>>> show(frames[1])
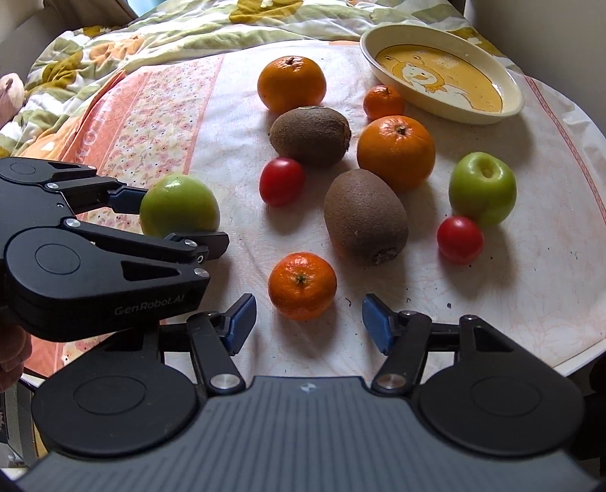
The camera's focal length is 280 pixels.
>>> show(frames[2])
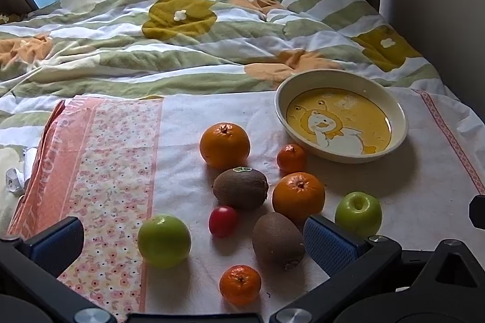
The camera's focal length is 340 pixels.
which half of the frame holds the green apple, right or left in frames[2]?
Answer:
left
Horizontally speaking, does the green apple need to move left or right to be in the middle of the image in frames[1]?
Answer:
right
